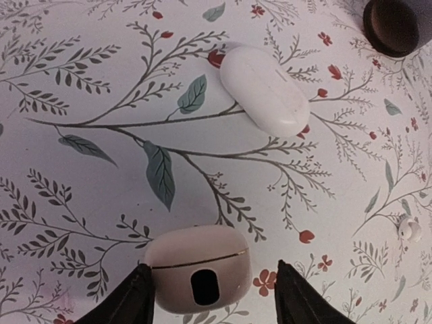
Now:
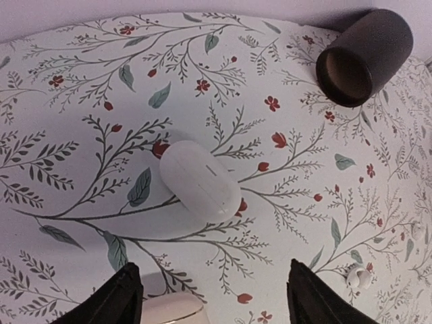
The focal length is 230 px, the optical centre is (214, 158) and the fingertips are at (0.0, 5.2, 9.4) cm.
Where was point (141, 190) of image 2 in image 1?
[194, 96]
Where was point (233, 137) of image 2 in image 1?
[291, 59]
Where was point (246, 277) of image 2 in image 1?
[309, 210]
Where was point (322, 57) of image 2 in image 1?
[368, 8]
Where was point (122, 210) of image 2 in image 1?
[170, 117]
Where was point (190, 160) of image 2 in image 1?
[257, 62]
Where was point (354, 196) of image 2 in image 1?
[402, 143]
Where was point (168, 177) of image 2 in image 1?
[231, 80]
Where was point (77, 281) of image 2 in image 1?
[101, 207]
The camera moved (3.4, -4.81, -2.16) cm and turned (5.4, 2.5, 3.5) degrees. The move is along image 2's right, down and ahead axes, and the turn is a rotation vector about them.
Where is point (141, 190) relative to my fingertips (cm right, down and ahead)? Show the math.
In image 1: (194, 96)
Lens distortion: small
Corrected for the turn = (194, 96) rotated by (-5.4, -2.5, -3.5) degrees = (181, 120)
Shift in y = 120 − 190 = -70 px
Pixels from centre = 120 − 158 = -38 px
Depth = (focal length × move down − pixels from centre × move ahead) / shift = (230 × (-4.81) − (-38) × (-2.16)) / (-70) = (-1106.3 − 82.08) / (-70) = -1188.38 / (-70) = 17.0 cm
Right of the camera ≈ -5.6 cm
Down from the camera ≈ 2.4 cm
From the fingertips = (right, down, depth) − fingertips = (-5.6, 2.4, 17.0) − (0.0, 5.2, 9.4) = (-5.6, -2.8, 7.6) cm
Between the fingers? no
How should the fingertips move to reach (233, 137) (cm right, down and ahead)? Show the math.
In image 1: (291, 59)
Lens distortion: too large to triangulate
Estimated depth ≈ 19.7 cm
Right of the camera = (x − centre x) × depth / focal length = (233 − 214) × 19.7 / 230 = 1.6 cm
Down from the camera = (y − centre y) × depth / focal length = (137 − 158) × 19.7 / 230 = -1.8 cm
From the fingertips = (right, down, depth) − fingertips = (1.6, -1.8, 19.7) − (0.0, 5.2, 9.4) = (1.6, -7.0, 10.3) cm
Between the fingers? no
